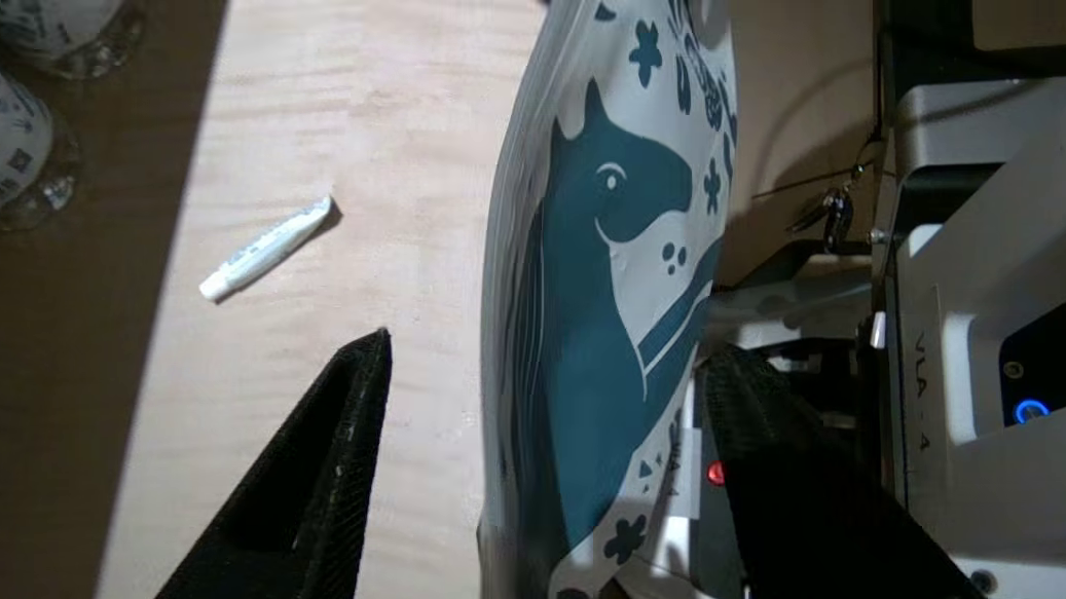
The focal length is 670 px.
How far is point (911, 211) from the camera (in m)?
0.375
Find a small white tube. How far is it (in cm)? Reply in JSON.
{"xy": [264, 250], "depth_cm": 29.9}
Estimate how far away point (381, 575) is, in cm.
26.8
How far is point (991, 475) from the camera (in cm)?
26.8
